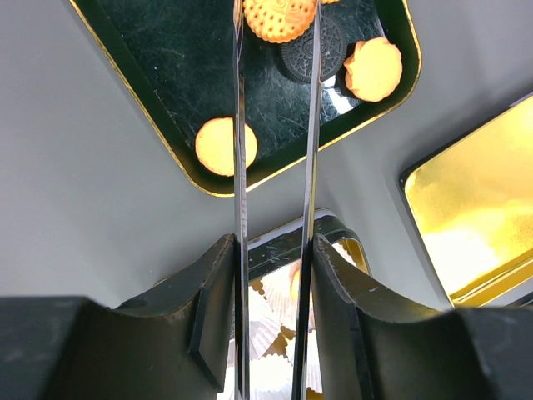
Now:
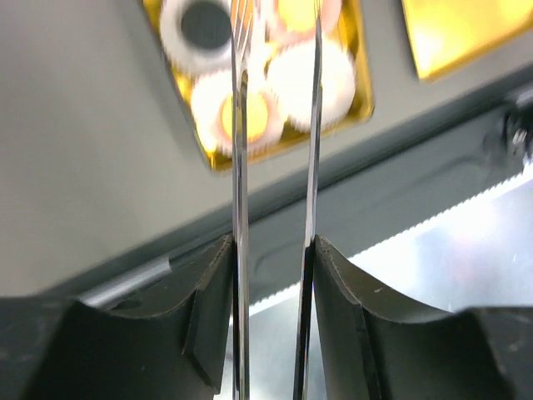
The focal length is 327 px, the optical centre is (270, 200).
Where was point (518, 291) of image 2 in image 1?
out of view
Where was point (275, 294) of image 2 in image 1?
out of view
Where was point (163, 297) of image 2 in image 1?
on the gripper
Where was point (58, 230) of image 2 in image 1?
out of view
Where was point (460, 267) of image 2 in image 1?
out of view
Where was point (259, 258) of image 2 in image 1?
out of view
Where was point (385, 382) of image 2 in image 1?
on the gripper
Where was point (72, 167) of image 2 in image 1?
out of view
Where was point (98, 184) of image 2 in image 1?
out of view
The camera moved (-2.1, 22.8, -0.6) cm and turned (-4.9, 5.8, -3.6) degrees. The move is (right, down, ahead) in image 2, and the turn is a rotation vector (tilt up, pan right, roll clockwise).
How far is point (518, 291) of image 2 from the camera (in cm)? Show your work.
Same point in image 1: out of view, so can't triangulate
Estimated depth ~ 56.9 cm
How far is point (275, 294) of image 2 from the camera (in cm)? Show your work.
Same point in image 1: out of view, so can't triangulate
Estimated depth ~ 44.8 cm
